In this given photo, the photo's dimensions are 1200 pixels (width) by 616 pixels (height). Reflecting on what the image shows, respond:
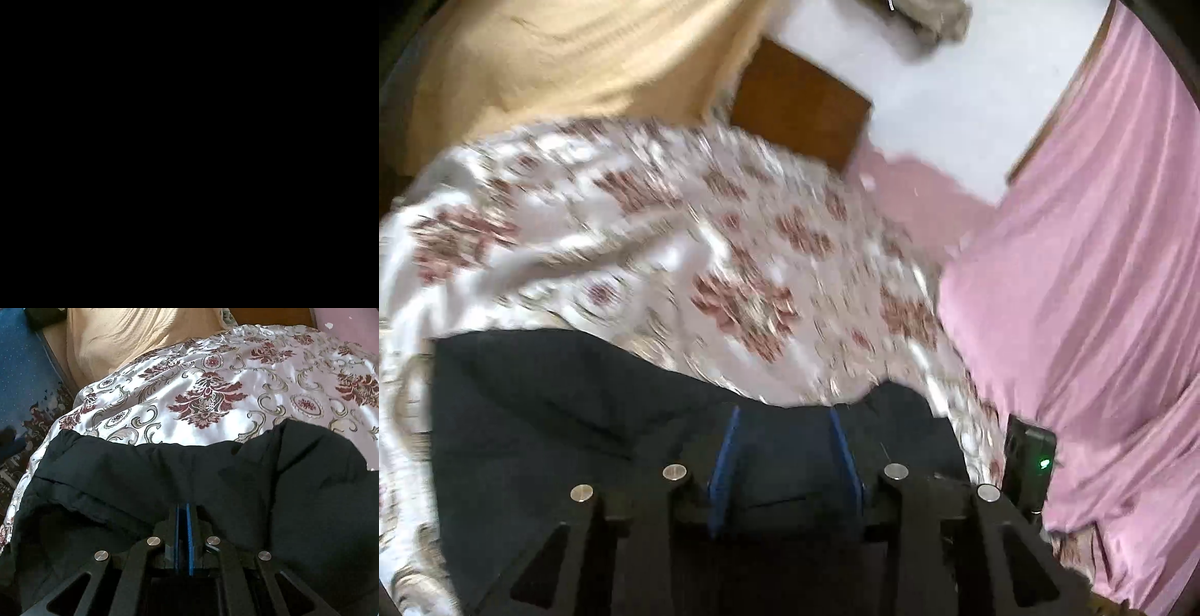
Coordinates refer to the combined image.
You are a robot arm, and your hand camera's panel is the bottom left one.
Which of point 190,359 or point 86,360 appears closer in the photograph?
point 190,359

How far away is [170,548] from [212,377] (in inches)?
15.00

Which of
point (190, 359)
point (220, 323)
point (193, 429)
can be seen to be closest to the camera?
point (193, 429)

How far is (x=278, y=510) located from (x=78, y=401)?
2.114 ft

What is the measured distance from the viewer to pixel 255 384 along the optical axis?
0.304 metres

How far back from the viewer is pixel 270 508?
11.4 cm

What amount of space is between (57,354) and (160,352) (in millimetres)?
903

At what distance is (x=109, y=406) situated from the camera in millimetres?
369

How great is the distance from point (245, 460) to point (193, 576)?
101mm

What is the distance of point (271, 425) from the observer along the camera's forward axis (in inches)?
8.75

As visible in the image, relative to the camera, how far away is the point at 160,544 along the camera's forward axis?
7.5cm

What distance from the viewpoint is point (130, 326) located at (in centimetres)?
74.5

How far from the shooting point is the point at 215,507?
11.2cm

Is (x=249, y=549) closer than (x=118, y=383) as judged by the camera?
Yes

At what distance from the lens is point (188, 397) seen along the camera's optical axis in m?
0.346

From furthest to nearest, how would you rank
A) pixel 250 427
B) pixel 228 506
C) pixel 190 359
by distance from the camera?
pixel 190 359 → pixel 250 427 → pixel 228 506

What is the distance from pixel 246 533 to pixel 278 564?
0.038 metres

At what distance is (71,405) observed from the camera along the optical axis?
0.938 metres

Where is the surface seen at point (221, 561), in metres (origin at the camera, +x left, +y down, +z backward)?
(-0.015, 0.043, -0.063)

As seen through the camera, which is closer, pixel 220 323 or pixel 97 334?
pixel 97 334

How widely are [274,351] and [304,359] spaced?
0.338 ft

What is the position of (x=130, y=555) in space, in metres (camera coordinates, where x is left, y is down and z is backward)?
(0.026, 0.042, -0.065)

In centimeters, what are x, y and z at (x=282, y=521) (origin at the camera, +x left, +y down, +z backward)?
(-6.7, 4.2, -10.2)
